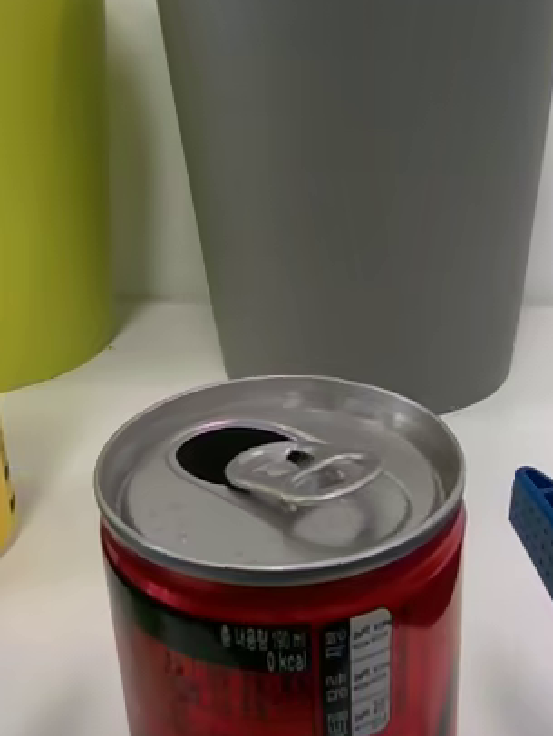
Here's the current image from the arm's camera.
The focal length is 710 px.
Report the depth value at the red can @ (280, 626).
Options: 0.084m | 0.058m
0.084m
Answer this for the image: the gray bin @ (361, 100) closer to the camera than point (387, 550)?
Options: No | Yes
No
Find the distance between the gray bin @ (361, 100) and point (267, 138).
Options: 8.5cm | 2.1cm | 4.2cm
4.2cm
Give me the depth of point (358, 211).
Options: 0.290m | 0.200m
0.290m
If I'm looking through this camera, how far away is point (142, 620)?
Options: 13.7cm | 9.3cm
9.3cm
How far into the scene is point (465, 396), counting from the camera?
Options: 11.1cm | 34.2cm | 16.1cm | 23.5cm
34.2cm
